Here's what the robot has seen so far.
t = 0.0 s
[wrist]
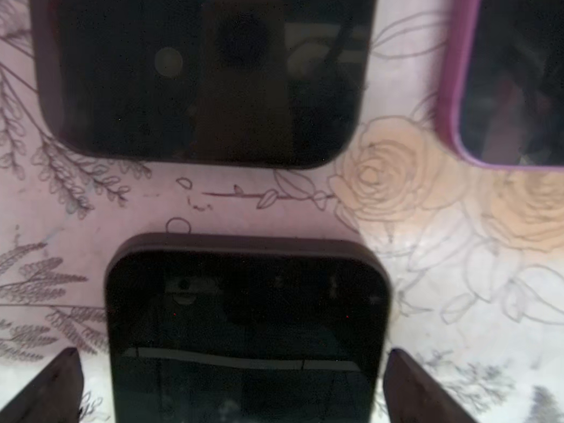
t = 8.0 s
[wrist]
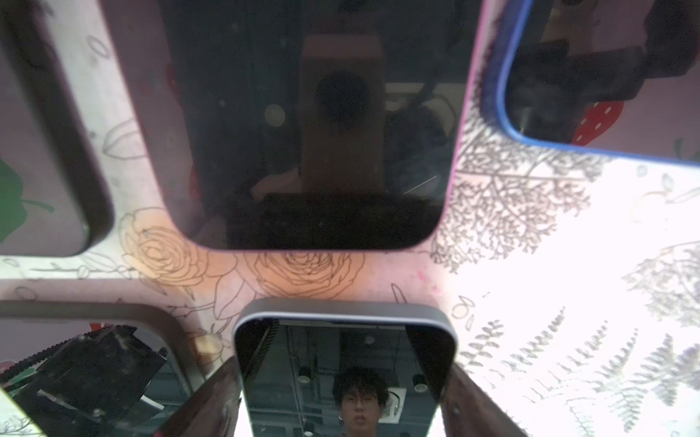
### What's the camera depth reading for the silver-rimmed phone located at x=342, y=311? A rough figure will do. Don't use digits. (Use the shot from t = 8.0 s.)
three inches

